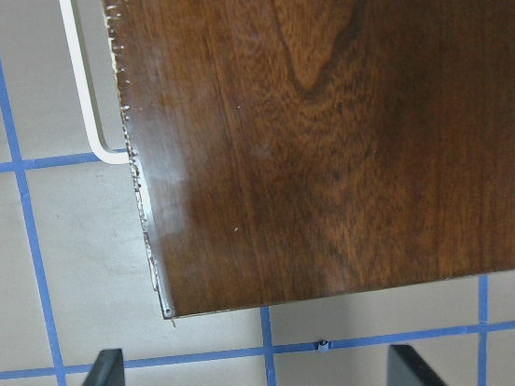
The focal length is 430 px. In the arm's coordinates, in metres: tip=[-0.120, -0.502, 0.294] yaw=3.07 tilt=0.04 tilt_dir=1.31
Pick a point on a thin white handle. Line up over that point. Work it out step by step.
Thin white handle: at (107, 155)
Where the gripper would land: (242, 276)
Offset right in the image ≈ -0.087 m
Offset up in the image ≈ 0.070 m
Image right, in the arm's axes = (cos(yaw), sin(yaw)) = (cos(3.07), sin(3.07)) = (-0.997, 0.072)
Image up, in the arm's axes = (-sin(yaw), cos(yaw)) = (-0.072, -0.997)
Move = offset right * image right + offset up * image up = -0.087 * (-0.997, 0.072) + 0.070 * (-0.072, -0.997) = (0.082, -0.076) m
New position = tip + move = (-0.120, -0.502) + (0.082, -0.076) = (-0.038, -0.578) m
Distance to move = sqrt(0.082^2 + (-0.076)^2) = 0.112 m
Lined up already (within 0.02 m)? 0.112 >= 0.02, so no
